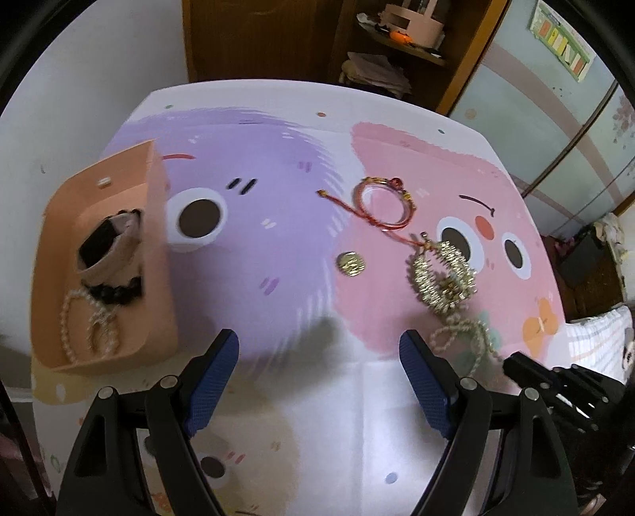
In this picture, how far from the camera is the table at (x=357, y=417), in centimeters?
14.5
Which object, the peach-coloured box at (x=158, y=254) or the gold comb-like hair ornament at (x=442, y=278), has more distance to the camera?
gold comb-like hair ornament
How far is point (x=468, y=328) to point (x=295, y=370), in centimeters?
15.4
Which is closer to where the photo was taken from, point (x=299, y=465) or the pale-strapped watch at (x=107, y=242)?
point (x=299, y=465)
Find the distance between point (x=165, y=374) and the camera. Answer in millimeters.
135
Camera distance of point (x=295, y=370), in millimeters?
153
